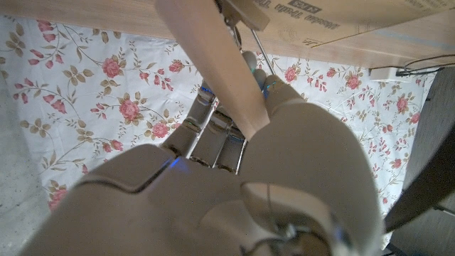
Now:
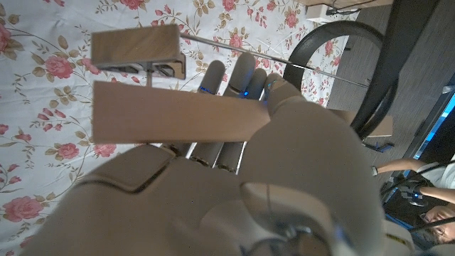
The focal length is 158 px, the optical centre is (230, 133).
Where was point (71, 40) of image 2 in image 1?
[171, 111]
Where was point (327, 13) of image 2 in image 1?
[397, 75]
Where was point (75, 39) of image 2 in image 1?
[174, 111]
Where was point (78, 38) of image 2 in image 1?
[176, 110]
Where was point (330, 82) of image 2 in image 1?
[409, 141]
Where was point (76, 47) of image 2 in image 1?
[173, 116]
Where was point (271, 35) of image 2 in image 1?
[332, 97]
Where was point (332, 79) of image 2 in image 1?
[411, 137]
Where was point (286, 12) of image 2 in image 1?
[346, 76]
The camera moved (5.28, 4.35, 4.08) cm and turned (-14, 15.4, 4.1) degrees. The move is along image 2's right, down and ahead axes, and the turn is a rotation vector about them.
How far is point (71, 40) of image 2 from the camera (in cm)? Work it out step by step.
Same point in image 1: (171, 111)
Lens distortion: small, but non-square pixels can throw off triangulation
Estimated depth ~ 38.6 cm
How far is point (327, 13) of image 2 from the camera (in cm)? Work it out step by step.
Same point in image 1: (397, 75)
Lens distortion: small, but non-square pixels can throw off triangulation
Estimated depth ~ 66.0 cm
